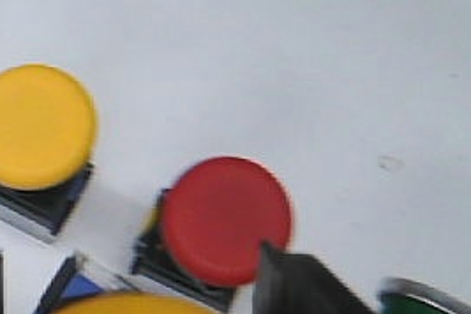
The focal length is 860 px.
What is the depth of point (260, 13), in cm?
35.7
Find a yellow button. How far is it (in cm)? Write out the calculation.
Position in the image: (30, 124)
Edges: (32, 64), (32, 189)
Apparent size = 189 - 64 = 125 px
Actual size: about 3.8 cm
Distance = focal length * actual size / apparent size = 860 * 3.8 / 125 = 26.1 cm
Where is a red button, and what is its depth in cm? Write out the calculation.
Position in the image: (226, 209)
Edges: (179, 263), (271, 175)
Apparent size = sqrt((271 - 179)^2 + (263 - 175)^2) = 127 px
Actual size: about 3.8 cm
Distance = focal length * actual size / apparent size = 860 * 3.8 / 127 = 25.7 cm
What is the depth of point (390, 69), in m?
0.352
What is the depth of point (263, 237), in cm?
24.6
